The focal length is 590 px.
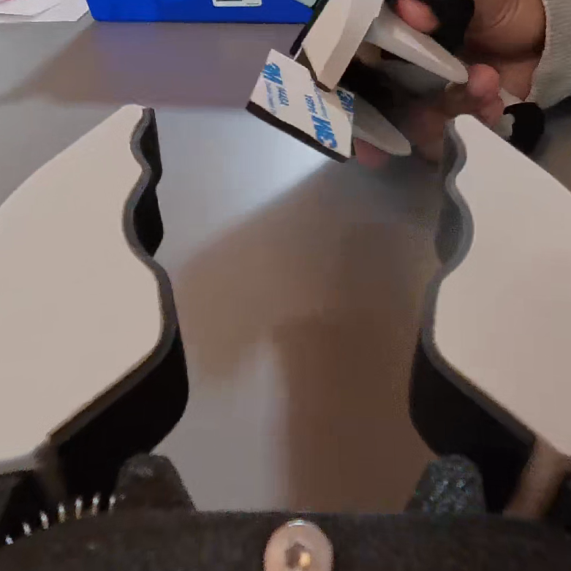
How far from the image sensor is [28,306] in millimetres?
82

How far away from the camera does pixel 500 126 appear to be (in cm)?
28.4

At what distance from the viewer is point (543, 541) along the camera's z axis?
56 mm

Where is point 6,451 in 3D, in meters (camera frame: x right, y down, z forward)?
(-0.029, 0.016, 0.069)

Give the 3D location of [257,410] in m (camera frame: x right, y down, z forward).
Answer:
(-0.009, 0.039, 0.215)

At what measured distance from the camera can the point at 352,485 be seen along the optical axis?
0.20m

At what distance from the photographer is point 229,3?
43.6 centimetres

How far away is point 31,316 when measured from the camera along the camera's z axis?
81mm

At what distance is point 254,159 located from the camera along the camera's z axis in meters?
0.32

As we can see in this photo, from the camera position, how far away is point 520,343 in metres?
0.08

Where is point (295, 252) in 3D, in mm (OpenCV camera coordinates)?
(5, -18, 265)

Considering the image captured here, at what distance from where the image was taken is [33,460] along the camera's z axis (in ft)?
0.22
